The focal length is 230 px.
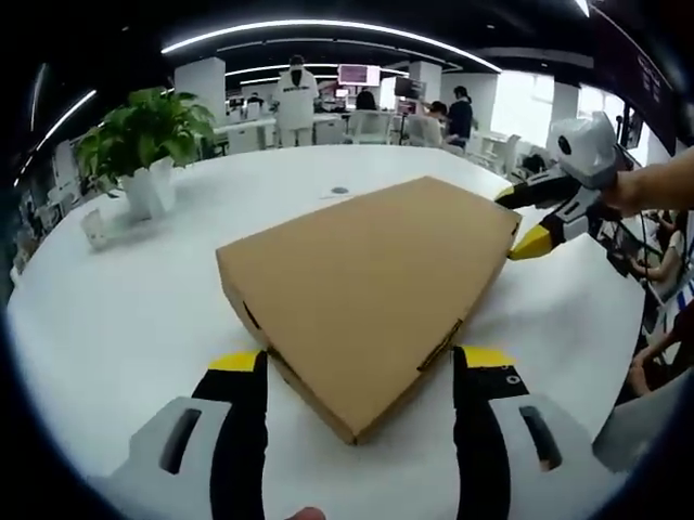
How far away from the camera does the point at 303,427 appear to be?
130 mm

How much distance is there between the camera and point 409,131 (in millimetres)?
3057

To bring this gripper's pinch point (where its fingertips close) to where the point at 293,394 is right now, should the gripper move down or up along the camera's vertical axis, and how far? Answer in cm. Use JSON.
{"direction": "down", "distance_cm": 6.3}

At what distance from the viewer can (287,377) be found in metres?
0.11

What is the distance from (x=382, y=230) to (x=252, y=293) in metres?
0.10

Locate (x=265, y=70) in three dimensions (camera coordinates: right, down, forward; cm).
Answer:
(-262.3, -517.1, 468.0)

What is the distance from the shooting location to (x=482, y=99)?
427.0cm

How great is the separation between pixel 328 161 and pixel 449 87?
6.93 metres

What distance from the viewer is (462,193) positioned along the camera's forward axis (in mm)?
253

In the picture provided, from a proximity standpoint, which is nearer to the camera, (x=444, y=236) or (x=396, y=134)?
(x=444, y=236)

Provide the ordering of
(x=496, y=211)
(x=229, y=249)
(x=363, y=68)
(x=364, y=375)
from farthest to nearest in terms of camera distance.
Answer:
(x=363, y=68)
(x=496, y=211)
(x=229, y=249)
(x=364, y=375)

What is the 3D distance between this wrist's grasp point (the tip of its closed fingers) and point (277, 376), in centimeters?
9.1

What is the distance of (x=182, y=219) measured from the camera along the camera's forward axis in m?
0.37

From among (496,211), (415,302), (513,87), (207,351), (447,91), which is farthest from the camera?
(447,91)

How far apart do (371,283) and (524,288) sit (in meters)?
0.26

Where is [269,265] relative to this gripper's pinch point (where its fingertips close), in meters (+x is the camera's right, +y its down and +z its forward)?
(-0.051, -0.042, 0.009)

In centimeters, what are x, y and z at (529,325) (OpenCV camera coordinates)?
(20.5, 8.8, 20.5)

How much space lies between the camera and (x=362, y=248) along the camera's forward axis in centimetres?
15.2

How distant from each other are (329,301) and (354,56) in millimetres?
7137

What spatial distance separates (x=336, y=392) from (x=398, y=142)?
4.12 m

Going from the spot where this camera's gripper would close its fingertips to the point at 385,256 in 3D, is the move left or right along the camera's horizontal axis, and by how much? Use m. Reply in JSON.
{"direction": "right", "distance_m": 0.021}

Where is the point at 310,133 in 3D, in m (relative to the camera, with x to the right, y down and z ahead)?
(-0.570, -1.458, 2.551)

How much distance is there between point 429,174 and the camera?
0.64 metres

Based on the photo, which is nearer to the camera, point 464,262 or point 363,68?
point 464,262

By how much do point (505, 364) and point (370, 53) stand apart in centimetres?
702.3

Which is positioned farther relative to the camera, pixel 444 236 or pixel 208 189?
pixel 208 189

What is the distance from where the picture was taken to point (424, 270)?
141 millimetres
